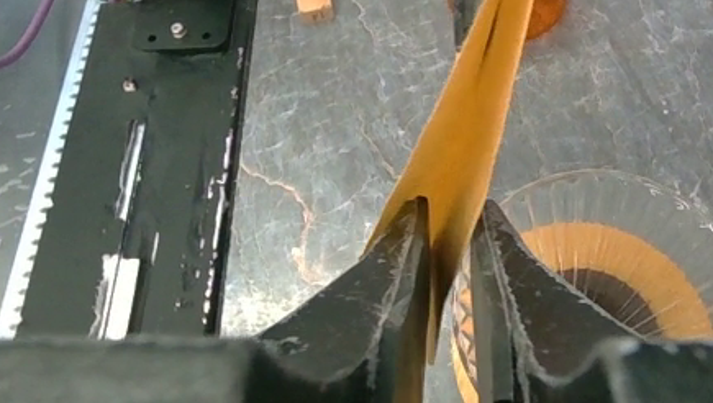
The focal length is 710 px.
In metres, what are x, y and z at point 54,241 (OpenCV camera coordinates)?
(-0.188, 0.024, 0.482)

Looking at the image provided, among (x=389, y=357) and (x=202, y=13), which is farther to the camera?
(x=202, y=13)

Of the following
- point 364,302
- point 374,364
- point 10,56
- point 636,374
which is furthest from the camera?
point 10,56

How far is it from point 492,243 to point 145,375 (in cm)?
8.5

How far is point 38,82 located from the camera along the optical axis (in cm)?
54.1

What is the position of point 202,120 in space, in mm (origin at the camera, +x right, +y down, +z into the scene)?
(-105, -57, 507)

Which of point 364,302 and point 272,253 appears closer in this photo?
point 364,302

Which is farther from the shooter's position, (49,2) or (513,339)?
(49,2)

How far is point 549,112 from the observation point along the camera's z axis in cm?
47.0

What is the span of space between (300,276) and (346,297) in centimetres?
35.8

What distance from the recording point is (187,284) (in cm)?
46.0

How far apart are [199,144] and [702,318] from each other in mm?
348

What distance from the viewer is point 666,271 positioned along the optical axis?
27.1 centimetres

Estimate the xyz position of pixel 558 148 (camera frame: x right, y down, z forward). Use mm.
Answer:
(135, -35, 459)

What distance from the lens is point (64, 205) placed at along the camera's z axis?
49.3 centimetres

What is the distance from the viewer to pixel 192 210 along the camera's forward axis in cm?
48.0

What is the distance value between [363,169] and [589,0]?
214 mm

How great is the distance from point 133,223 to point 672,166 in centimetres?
35.1

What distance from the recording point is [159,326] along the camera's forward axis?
0.451m

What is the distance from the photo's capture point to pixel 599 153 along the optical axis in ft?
1.485

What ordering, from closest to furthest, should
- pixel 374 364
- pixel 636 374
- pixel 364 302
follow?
pixel 636 374
pixel 374 364
pixel 364 302

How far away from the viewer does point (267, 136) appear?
1.626 feet

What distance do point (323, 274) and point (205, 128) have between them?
0.452 feet
